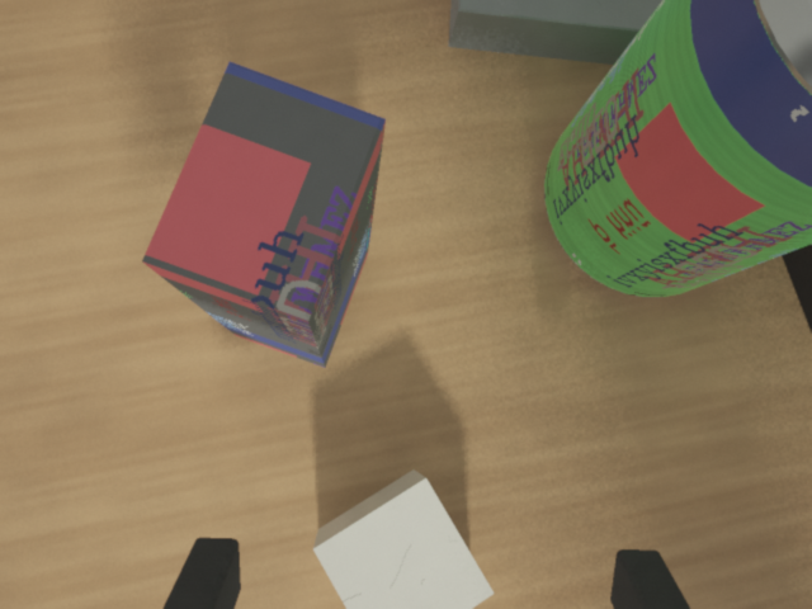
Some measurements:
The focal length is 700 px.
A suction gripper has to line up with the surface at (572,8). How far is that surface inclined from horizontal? 0 degrees
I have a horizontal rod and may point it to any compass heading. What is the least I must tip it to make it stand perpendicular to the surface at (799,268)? 0 degrees
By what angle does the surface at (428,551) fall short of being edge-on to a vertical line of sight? 90 degrees
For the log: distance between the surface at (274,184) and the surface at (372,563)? 4.0 inches
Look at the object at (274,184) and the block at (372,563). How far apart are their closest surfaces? 1.5 inches
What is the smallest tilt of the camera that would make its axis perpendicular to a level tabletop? 11 degrees
